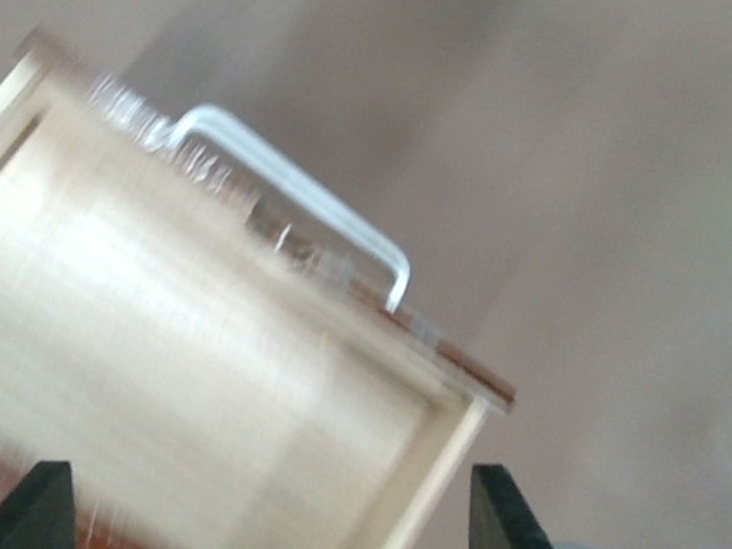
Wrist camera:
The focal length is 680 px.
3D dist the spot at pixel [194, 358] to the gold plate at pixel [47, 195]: gold plate not visible
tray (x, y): [152, 325]
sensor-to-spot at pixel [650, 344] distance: 63 cm
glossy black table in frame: no
